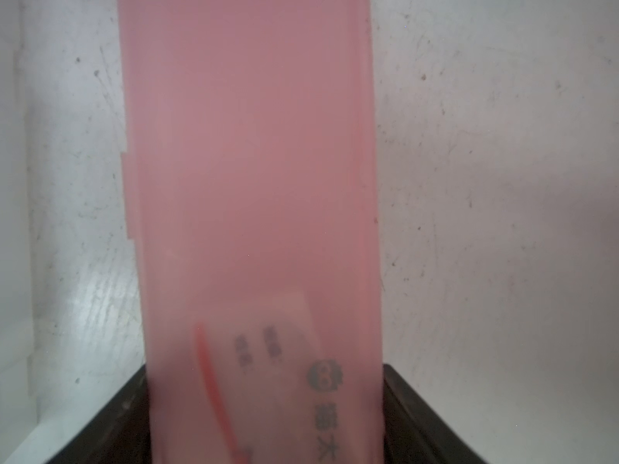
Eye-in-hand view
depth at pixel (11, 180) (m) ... 0.081
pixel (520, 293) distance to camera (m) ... 0.143
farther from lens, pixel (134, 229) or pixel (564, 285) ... pixel (564, 285)
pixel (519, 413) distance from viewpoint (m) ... 0.146
